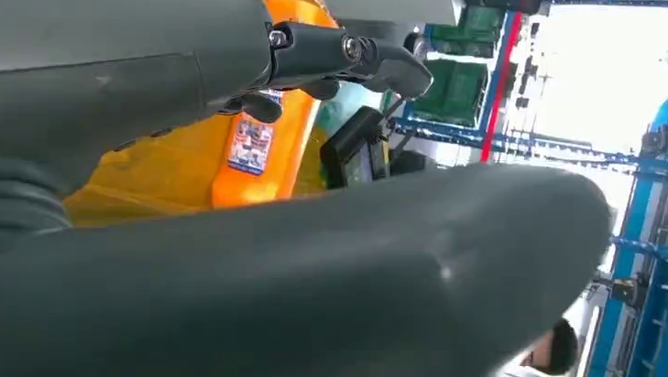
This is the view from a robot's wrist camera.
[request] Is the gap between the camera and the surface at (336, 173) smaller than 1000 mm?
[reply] yes
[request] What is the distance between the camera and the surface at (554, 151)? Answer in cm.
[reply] 230.3 cm
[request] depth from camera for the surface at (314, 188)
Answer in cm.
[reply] 64.7 cm
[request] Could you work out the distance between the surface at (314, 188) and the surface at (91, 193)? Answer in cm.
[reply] 37.9 cm
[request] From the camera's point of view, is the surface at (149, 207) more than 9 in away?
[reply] yes
